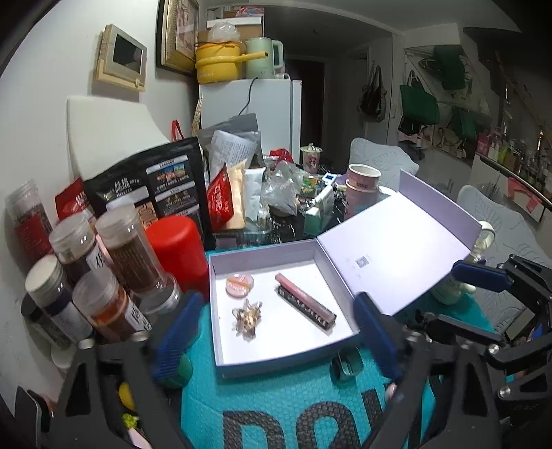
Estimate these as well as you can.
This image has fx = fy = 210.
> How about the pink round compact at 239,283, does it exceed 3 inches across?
No.
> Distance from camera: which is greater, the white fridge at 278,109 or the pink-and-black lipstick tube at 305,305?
The white fridge.
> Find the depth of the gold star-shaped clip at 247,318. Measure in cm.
31.0 centimetres.
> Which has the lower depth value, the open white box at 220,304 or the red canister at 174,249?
The red canister.
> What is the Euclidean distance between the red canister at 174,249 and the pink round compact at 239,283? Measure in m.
0.153 metres.
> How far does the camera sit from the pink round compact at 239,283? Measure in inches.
15.5 inches.
